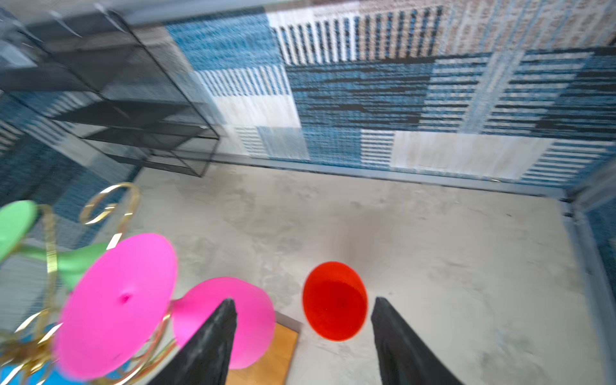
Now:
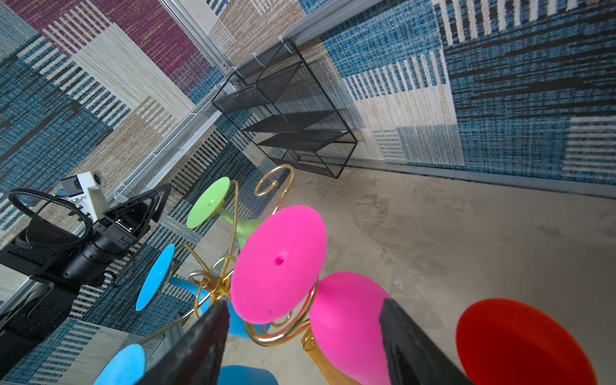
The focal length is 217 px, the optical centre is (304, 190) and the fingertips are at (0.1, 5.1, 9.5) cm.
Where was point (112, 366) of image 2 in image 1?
out of view
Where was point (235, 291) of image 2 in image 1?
[66, 347]
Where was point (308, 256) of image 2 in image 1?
[161, 288]
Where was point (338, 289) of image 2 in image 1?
[201, 300]
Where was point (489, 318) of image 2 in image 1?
[321, 277]
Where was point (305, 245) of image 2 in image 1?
[154, 276]
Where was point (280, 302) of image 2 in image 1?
[129, 342]
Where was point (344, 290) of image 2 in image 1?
[208, 298]
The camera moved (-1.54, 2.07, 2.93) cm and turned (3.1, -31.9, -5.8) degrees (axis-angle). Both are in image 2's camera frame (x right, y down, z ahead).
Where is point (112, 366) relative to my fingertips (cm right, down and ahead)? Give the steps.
In image 1: out of view, so can't triangulate
Depth by eye ≈ 19.7 cm
Right of the camera ≈ -17.5 cm
Down from the camera ≈ 15.0 cm
From the fingertips = (right, down, depth) - fingertips = (-17.5, 15.0, 19.7) - (0.1, 5.1, 9.5) = (-17.6, 9.9, 10.2) cm
Between the fingers? no
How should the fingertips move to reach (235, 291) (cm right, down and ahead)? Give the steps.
In image 1: (66, 347)
Lens distortion: small, but non-square pixels can throw off triangulation
Depth by eye ≈ 14.1 cm
Right of the camera ≈ -4.5 cm
Down from the camera ≈ 6.1 cm
From the fingertips = (right, down, depth) - fingertips = (-4.5, 6.1, 14.1) - (0.1, 5.1, 9.5) = (-4.6, 1.0, 4.6) cm
Between the fingers? no
